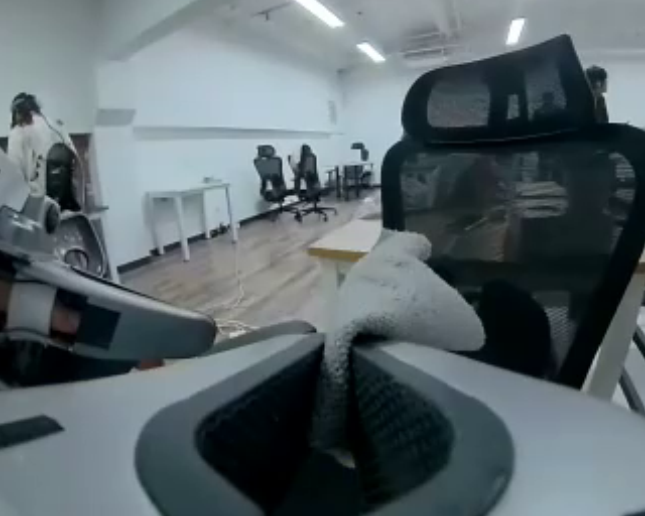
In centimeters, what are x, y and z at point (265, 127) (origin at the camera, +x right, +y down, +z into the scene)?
(-93.7, -202.4, 445.8)

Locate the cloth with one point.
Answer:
[396, 287]

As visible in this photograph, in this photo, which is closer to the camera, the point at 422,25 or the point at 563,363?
the point at 563,363

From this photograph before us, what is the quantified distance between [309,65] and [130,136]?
3883 millimetres

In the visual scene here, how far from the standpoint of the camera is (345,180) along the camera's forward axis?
18.809 ft

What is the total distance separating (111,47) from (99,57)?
0.17m

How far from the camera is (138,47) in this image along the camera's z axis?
207.1 cm

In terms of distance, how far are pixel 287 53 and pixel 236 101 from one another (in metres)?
1.63

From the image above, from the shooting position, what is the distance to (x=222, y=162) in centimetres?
397.4

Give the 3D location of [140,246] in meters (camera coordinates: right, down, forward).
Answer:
(-1.964, -0.051, 3.061)

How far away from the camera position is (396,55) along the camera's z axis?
494.2 cm

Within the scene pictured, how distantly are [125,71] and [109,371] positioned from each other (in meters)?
3.36

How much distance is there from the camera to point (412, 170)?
59.3 centimetres

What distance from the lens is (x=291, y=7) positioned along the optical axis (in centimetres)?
326.8

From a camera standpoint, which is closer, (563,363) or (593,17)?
(563,363)

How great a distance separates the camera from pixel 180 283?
260.8 cm

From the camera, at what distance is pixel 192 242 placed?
378.2cm

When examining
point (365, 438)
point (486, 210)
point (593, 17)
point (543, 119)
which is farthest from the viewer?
point (593, 17)
